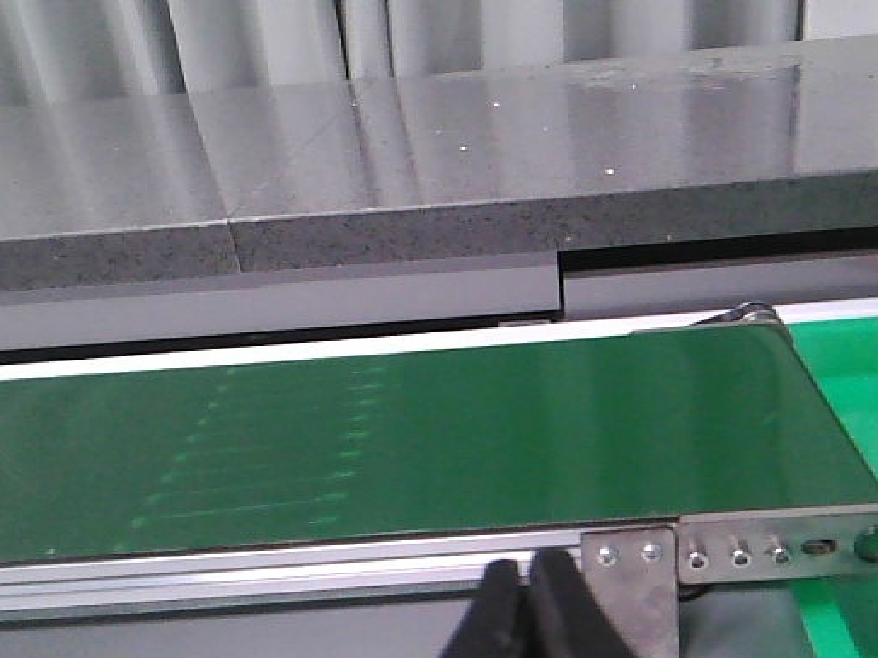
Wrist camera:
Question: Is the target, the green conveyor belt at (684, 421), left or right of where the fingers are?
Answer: Right.

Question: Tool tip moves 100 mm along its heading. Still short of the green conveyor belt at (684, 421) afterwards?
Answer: Yes.

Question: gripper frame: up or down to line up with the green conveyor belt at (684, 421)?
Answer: Down.

